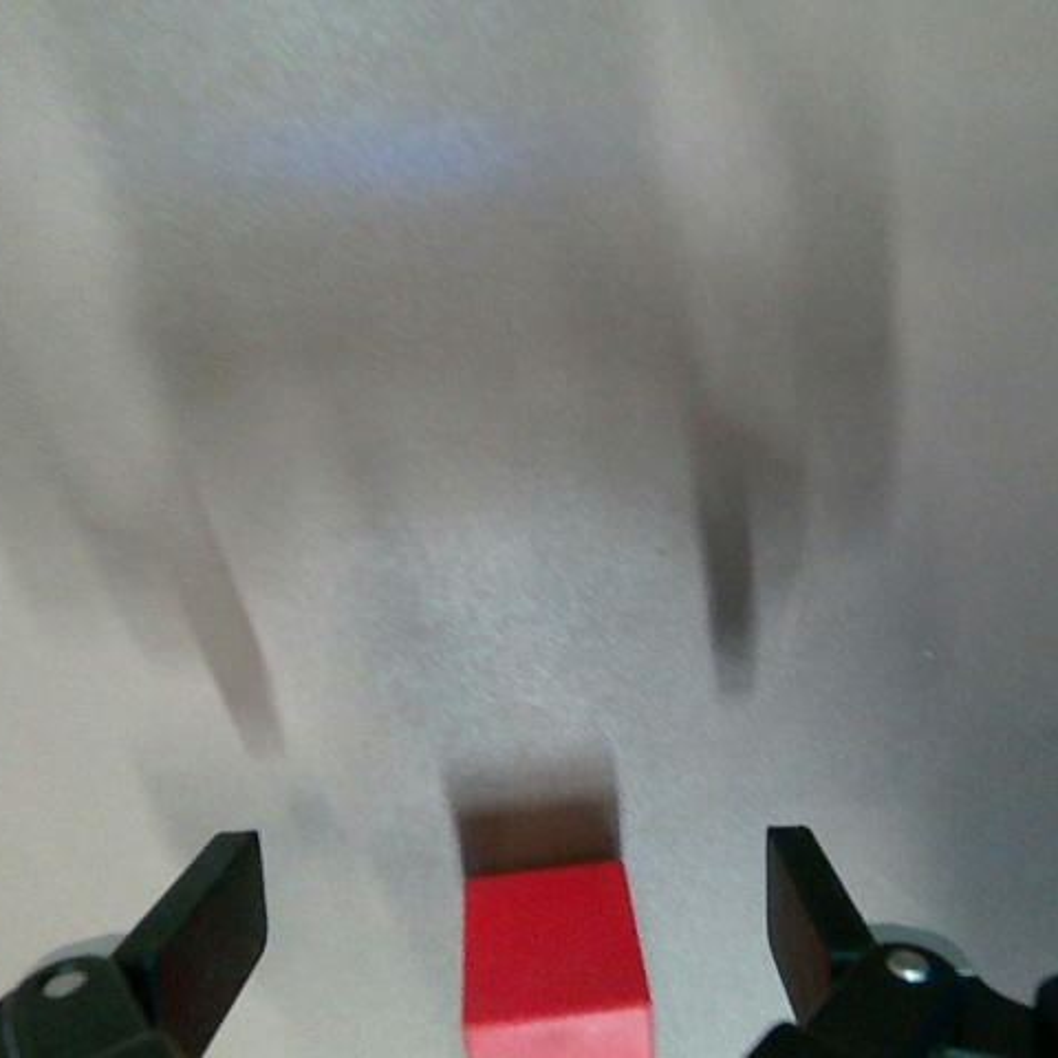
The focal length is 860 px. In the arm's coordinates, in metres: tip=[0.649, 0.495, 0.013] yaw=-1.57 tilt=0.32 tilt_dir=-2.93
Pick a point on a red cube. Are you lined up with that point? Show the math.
Red cube: pixel (554, 946)
Going straight down, the gripper lands at: (513, 791)
Gap right in the picture ≈ 0.006 m
Gap up in the picture ≈ -0.017 m
Picture right, in the arm's axes = (cos(yaw), sin(yaw)) = (cos(-1.57), sin(-1.57)) = (0.001, -1.000)
Picture up, in the arm's axes = (-sin(yaw), cos(yaw)) = (1.000, 0.001)
Move = gap right × picture right + gap up × picture up = 0.006 × (0.001, -1.000) + (-0.017) × (1.000, 0.001) = (-0.017, -0.006) m
New position = tip + move = (0.649, 0.495) + (-0.017, -0.006) = (0.632, 0.489) m
Distance to move = √((-0.017)² + (-0.006)²) = 0.018 m
Lined up (within 0.02 m)? 0.018 < 0.02, so yes
